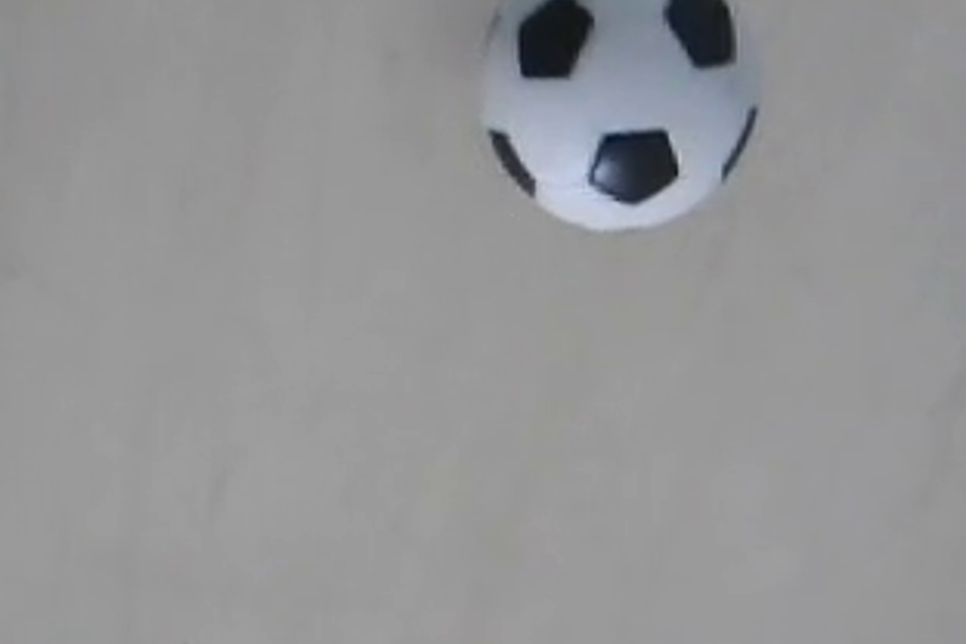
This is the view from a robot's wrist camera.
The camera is 20.1 cm above the table.
